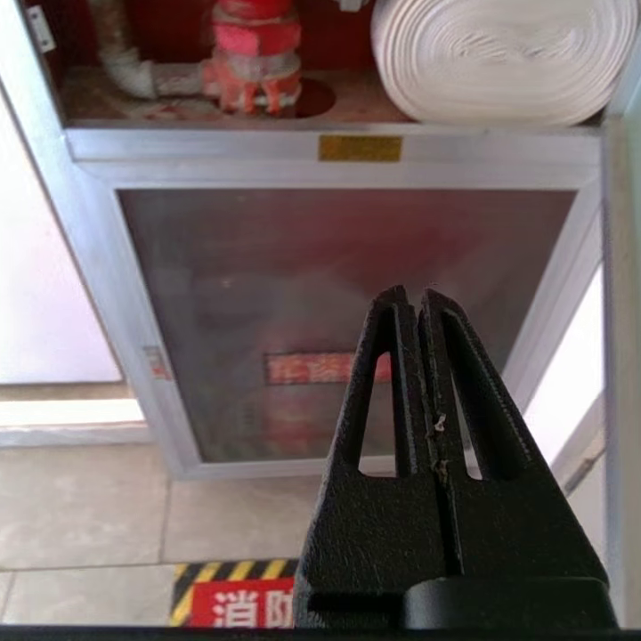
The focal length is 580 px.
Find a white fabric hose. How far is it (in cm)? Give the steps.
Location: (484, 60)
Opposite edges: (377, 62), (624, 62)
Apparent size = 624 - 377 = 247 px
True size ~ 26.9 cm
Distance = focal length * true size / apparent size = 580 * 26.9 / 247 = 63.2 cm
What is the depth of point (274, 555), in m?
1.281
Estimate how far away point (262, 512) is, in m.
1.338
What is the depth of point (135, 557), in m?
1.269
